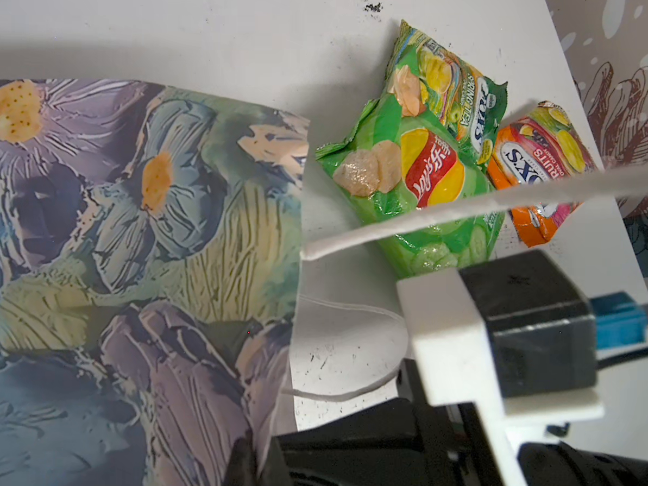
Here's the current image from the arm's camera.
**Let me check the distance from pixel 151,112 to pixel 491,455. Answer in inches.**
7.8 inches.

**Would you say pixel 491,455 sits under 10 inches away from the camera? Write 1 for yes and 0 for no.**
1

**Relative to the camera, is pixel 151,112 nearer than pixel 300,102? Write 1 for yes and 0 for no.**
1

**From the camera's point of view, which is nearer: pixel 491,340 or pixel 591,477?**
Pixel 491,340.

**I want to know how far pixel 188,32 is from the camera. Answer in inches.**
13.2 inches.

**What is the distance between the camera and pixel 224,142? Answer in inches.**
6.2 inches.

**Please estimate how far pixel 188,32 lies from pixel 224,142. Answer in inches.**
9.8 inches.

